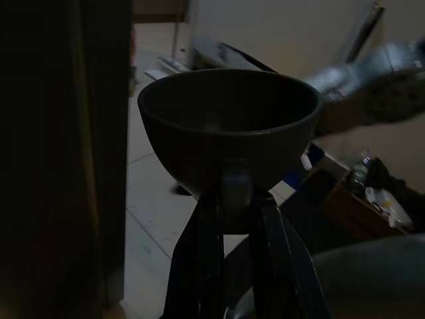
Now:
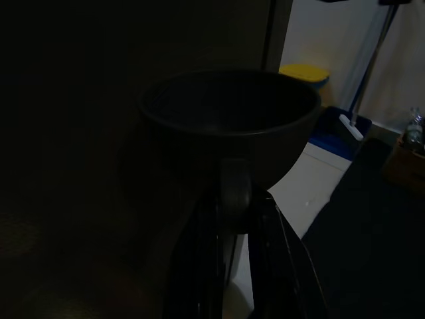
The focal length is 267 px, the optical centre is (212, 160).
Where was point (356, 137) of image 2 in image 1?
[305, 166]
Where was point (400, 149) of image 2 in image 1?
[340, 188]
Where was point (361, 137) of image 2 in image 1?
[310, 166]
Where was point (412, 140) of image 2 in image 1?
[356, 180]
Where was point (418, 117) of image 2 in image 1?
[367, 159]
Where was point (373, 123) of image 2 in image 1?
[325, 154]
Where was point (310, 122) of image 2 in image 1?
on the gripper
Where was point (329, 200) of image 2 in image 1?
hidden
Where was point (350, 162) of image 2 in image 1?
[294, 191]
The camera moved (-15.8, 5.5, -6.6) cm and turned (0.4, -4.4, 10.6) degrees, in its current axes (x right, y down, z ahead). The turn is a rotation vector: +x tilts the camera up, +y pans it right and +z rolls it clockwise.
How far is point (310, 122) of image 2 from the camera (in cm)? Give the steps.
Match in image 1: it moves with the camera, so can't triangulate
Depth by eye ≈ 11.9 cm
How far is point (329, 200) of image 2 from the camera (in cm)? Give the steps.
Match in image 1: hidden, so can't triangulate
Depth by eye ≈ 99.7 cm
